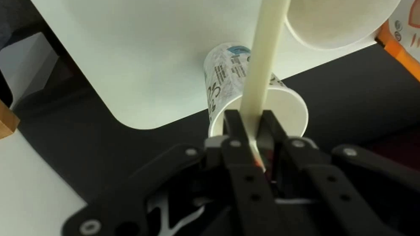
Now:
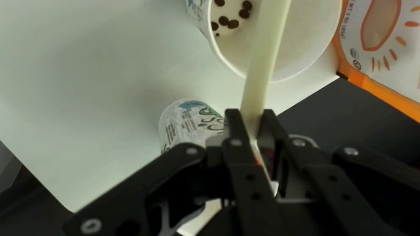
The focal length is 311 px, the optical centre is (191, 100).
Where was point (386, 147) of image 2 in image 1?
[396, 107]
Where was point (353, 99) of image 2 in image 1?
[380, 59]
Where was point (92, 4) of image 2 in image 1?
out of view
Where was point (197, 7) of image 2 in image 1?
out of view
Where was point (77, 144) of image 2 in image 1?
[132, 68]
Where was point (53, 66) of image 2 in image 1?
out of view
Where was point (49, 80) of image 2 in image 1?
[118, 9]
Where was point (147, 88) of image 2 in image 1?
[201, 28]
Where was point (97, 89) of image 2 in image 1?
[157, 22]
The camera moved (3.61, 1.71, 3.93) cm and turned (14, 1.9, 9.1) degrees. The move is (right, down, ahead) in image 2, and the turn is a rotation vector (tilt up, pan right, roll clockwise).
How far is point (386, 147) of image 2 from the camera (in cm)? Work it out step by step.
Match in image 1: (396, 107)
Lens distortion: small
With the camera's turn undone = (396, 107) rotated by (-14, -1.9, -9.1) degrees = (391, 151)
Disparity in x = 391 − 386 = 5 px, too small to triangulate
Depth by eye ≈ 74.6 cm
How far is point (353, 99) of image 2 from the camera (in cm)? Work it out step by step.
Match in image 1: (380, 59)
Lens distortion: small
With the camera's turn undone = (380, 59) rotated by (-14, -1.9, -9.1) degrees = (361, 107)
Disparity in x = 361 − 353 = 8 px, too small to triangulate
Depth by eye ≈ 66.7 cm
